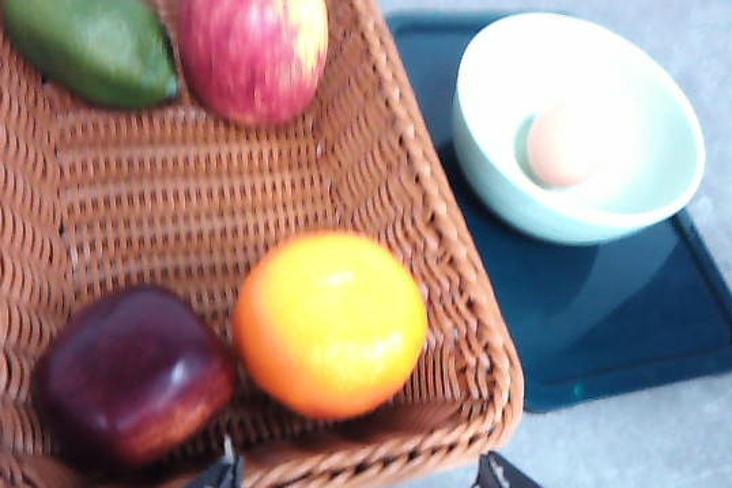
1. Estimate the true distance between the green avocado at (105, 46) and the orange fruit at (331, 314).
around 6.5 inches
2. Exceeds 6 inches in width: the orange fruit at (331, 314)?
no
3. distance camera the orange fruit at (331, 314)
around 8.9 inches
